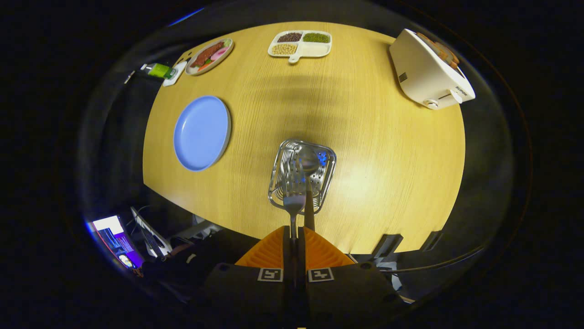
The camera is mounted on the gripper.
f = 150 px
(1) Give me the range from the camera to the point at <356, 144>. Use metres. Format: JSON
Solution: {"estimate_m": 0.264}
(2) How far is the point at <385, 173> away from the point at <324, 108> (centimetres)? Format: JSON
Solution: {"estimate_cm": 18.9}
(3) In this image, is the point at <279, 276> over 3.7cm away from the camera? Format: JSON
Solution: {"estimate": true}
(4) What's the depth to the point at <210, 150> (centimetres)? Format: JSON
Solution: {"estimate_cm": 32.1}
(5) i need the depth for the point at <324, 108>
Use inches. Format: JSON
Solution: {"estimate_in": 10.5}
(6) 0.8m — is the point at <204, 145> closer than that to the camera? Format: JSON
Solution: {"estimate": true}
